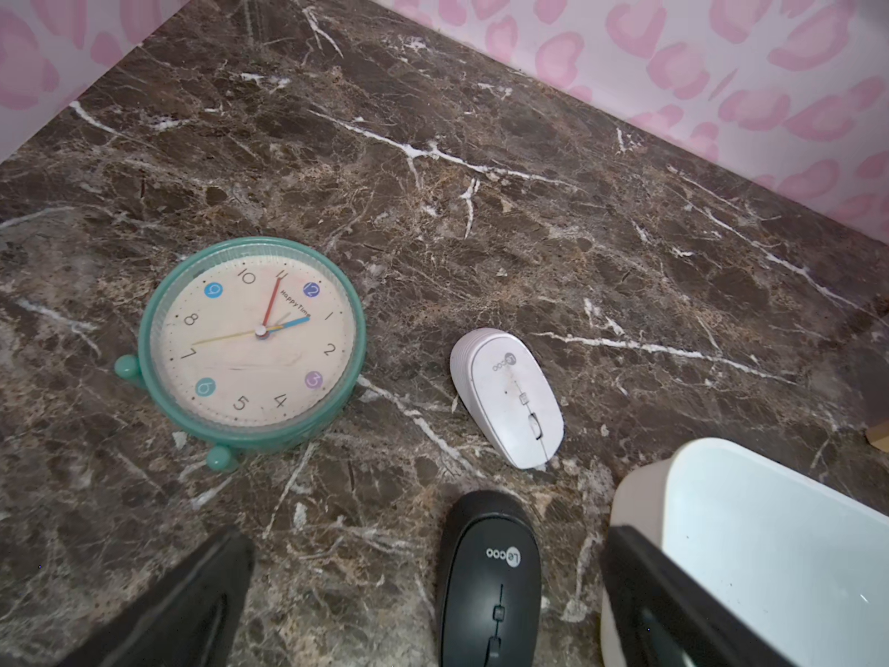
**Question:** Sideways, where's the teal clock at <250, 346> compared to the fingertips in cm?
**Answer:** left 10.4

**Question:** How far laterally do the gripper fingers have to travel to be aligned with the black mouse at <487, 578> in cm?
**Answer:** right 3.3

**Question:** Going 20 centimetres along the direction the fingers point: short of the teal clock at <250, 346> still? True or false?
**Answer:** false

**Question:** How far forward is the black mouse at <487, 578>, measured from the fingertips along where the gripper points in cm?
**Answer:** 6.2

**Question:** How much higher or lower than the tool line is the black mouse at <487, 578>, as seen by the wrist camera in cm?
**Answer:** down 11.5

